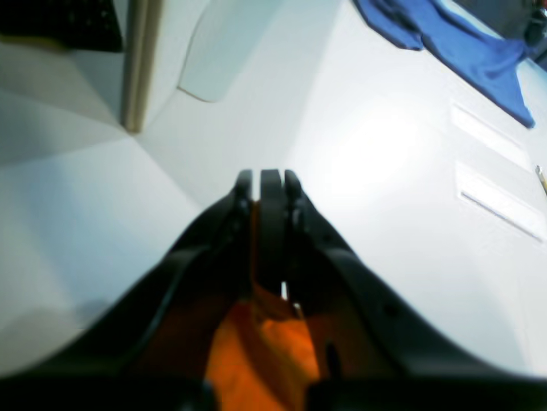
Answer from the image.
### The blue cloth at (x=458, y=45) or the spot at pixel (x=60, y=112), which one's closer?
the spot at pixel (x=60, y=112)

### The spot at pixel (x=283, y=103) or the spot at pixel (x=383, y=304), which one's closer?
the spot at pixel (x=383, y=304)

### The spot at pixel (x=270, y=73) or the spot at pixel (x=125, y=118), which one's closer?
the spot at pixel (x=125, y=118)

### The spot at pixel (x=268, y=236) or the spot at pixel (x=253, y=79), which one's closer?
the spot at pixel (x=268, y=236)

### how far is it the spot at pixel (x=268, y=236) to the spot at pixel (x=253, y=79)
(Unit: cm)
44.0 cm

